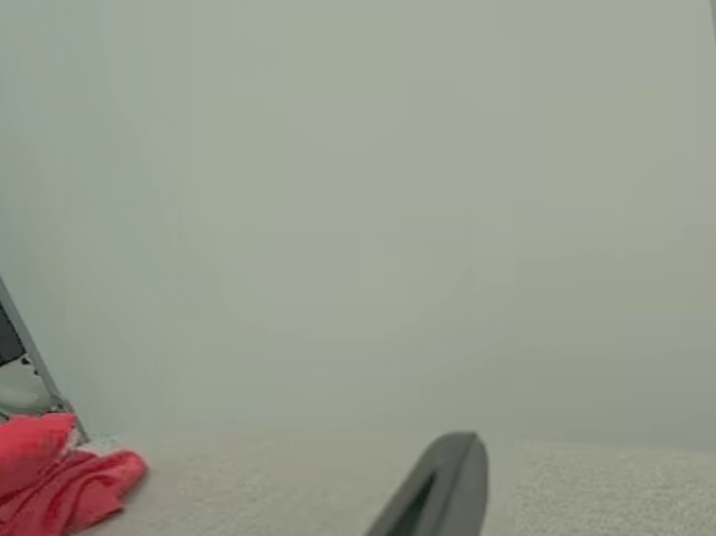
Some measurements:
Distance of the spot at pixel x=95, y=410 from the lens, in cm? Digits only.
130.2
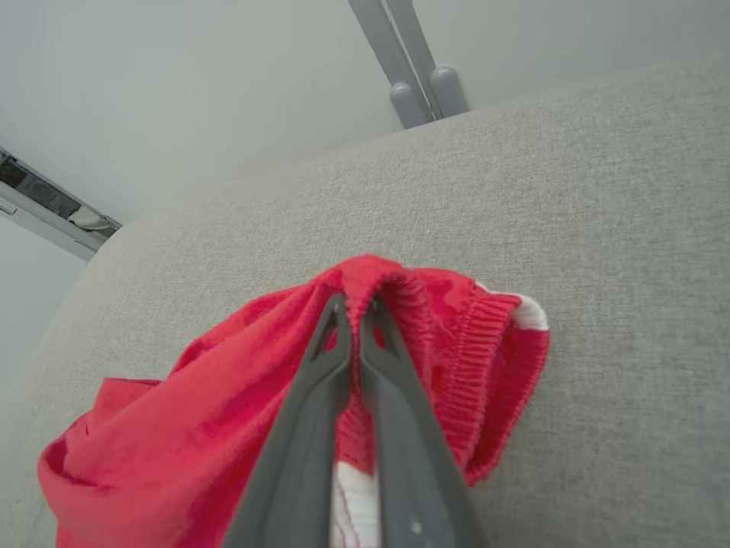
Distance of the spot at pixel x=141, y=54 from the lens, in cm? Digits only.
61.6
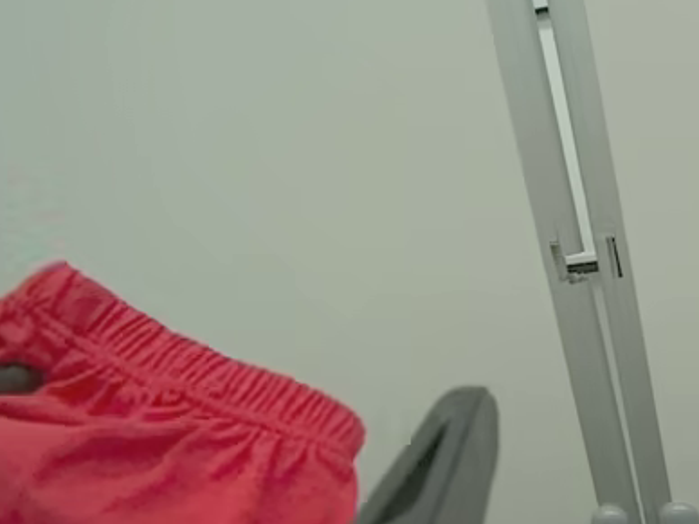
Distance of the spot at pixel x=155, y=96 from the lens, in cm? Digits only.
95.2
